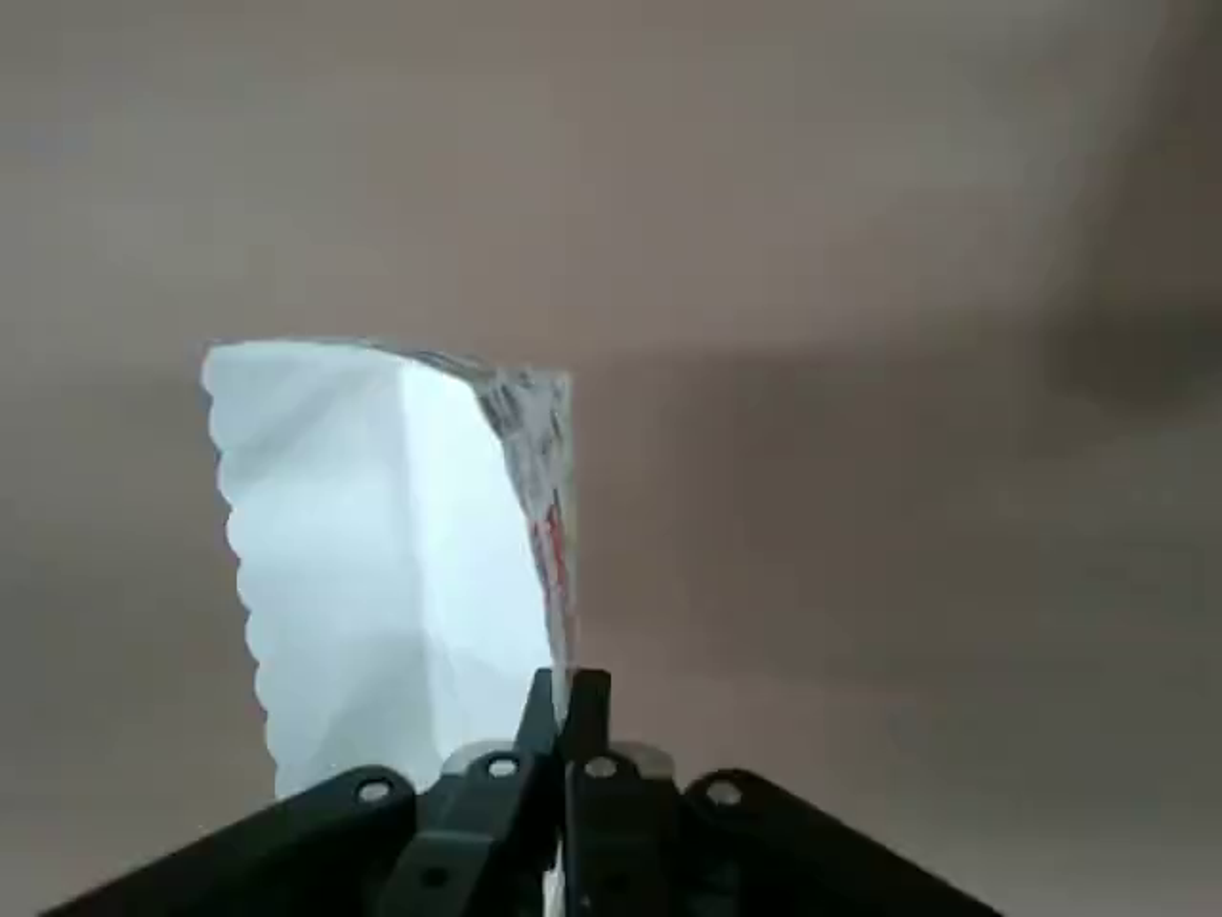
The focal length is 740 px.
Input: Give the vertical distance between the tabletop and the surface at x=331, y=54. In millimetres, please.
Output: About 0 mm.
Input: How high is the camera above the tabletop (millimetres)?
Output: About 279 mm.
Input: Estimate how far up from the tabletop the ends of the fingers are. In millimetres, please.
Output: About 142 mm.
